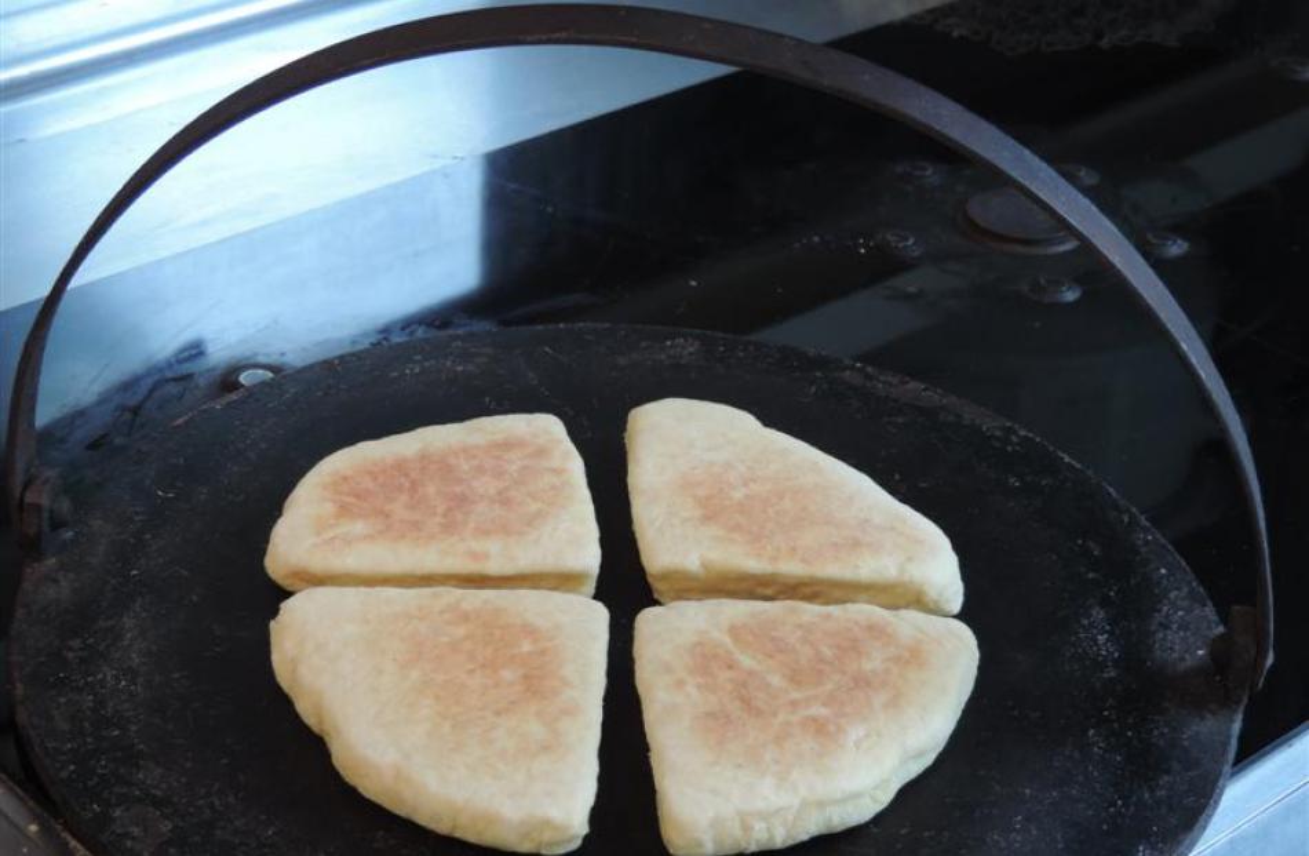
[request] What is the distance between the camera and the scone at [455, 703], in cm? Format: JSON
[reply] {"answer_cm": 63.2}
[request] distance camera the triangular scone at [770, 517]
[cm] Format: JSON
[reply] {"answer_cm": 70.5}
